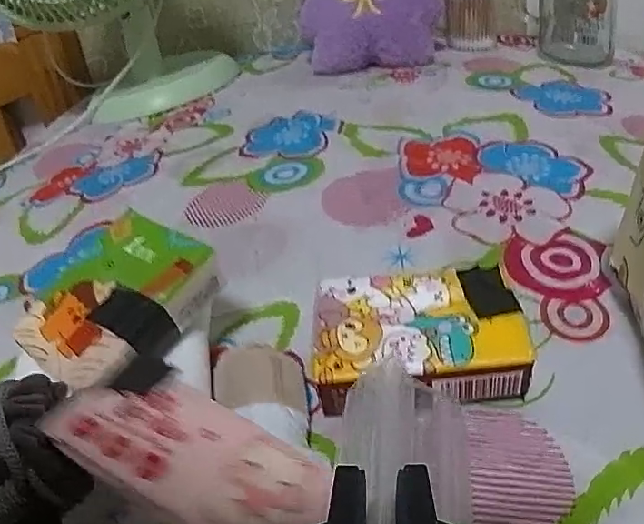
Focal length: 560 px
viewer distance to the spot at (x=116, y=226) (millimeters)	217
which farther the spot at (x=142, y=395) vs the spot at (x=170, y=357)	spot at (x=170, y=357)
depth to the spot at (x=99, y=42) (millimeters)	670
